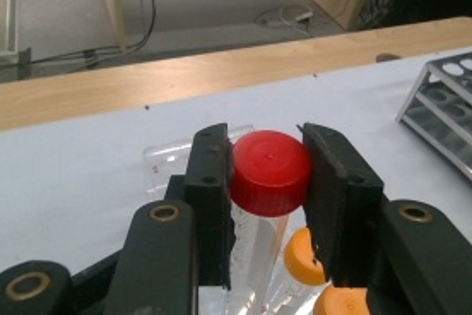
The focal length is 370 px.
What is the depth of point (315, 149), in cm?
9.8
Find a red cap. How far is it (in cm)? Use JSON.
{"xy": [269, 187], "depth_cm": 9.5}
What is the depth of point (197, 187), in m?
0.077
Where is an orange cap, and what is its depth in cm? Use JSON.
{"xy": [303, 267], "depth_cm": 13.2}
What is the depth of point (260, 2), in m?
2.064
